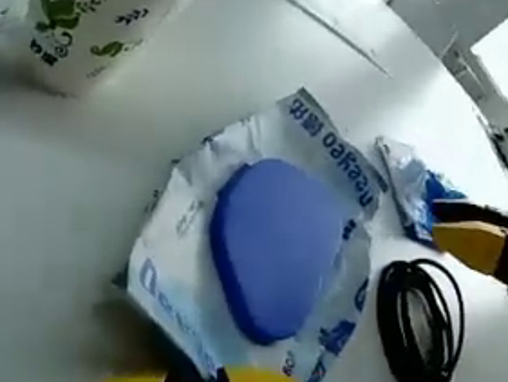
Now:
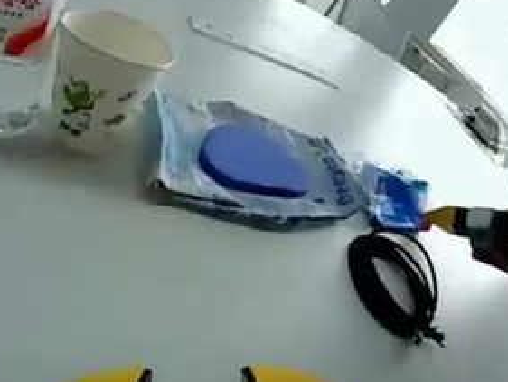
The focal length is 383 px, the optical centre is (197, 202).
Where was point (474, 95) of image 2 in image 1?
[506, 114]
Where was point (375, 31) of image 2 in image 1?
[421, 23]
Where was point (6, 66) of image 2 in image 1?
out of view
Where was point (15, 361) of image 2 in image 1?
out of view
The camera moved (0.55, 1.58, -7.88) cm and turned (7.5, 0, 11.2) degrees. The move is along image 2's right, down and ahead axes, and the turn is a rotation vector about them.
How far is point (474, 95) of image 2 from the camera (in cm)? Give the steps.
Same point in image 1: (506, 114)
Lens distortion: too large to triangulate
Depth ≈ 207.4 cm
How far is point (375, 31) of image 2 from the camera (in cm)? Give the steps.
Same point in image 1: (421, 23)
Lens distortion: too large to triangulate
Depth ≈ 147.8 cm
